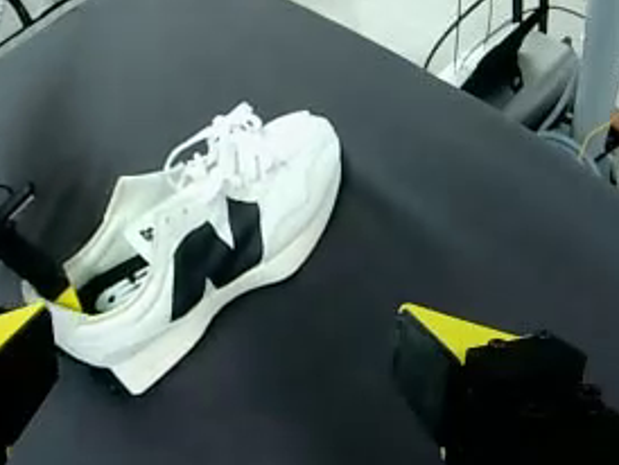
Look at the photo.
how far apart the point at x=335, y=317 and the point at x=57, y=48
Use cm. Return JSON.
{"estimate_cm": 77.1}

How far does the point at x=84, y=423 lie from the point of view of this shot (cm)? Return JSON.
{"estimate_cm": 34.4}

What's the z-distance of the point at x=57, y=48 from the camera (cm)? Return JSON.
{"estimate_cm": 77.6}

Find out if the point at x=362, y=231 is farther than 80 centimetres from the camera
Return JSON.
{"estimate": false}

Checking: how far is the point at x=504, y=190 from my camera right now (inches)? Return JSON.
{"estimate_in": 15.1}

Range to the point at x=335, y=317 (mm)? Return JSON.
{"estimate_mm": 360}

